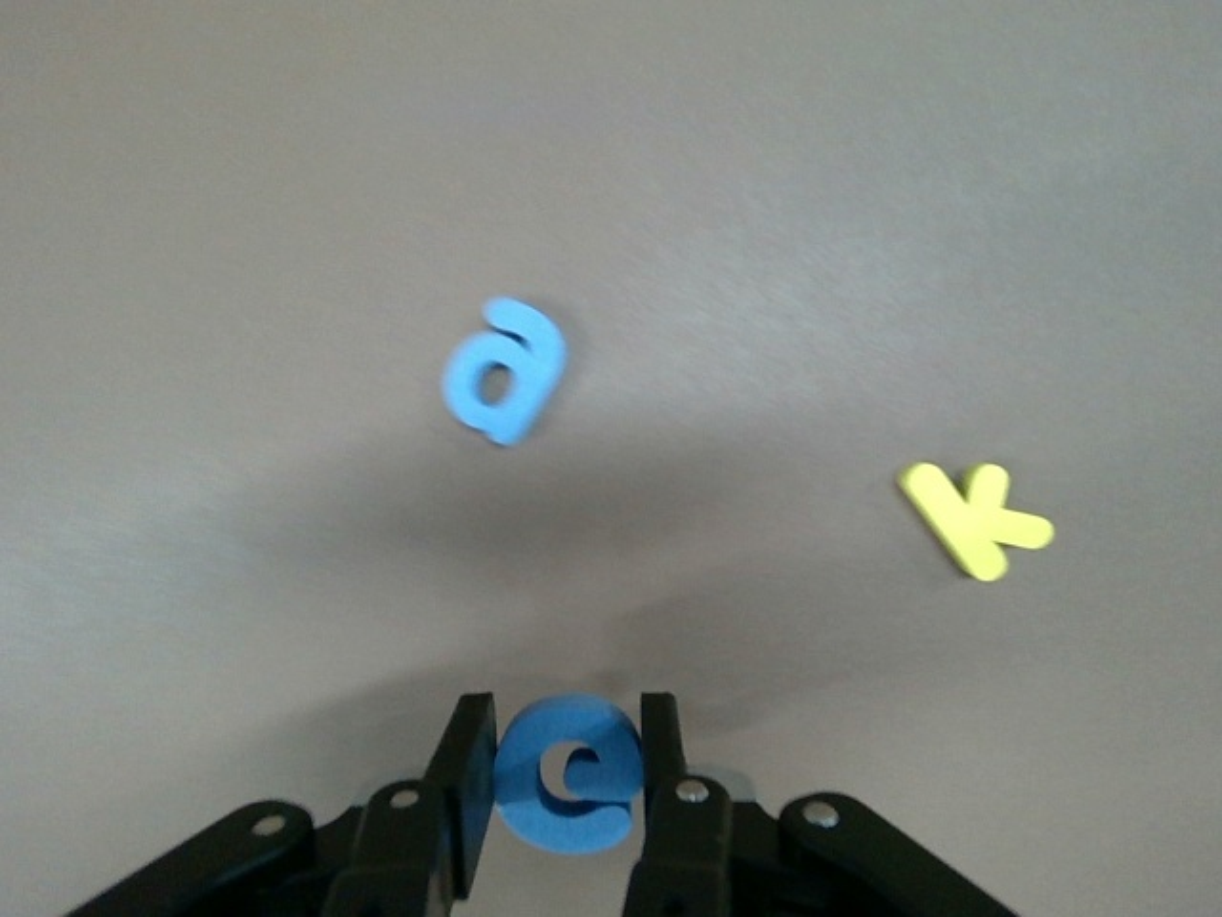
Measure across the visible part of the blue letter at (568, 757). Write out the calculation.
Physical size ≈ 3.3 cm
Edge pixels: (568, 694), (568, 854)
Apparent size = 854 - 694 = 160 px
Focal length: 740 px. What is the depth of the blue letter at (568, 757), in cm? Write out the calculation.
Depth = focal length * physical size / apparent size = 740 * 3.3 / 160 = 15.3 cm
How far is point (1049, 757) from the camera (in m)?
0.186
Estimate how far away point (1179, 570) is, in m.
0.183
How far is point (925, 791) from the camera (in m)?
0.188
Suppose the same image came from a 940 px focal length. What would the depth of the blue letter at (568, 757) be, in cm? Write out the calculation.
Depth = focal length * physical size / apparent size = 940 * 3.3 / 160 = 19.4 cm
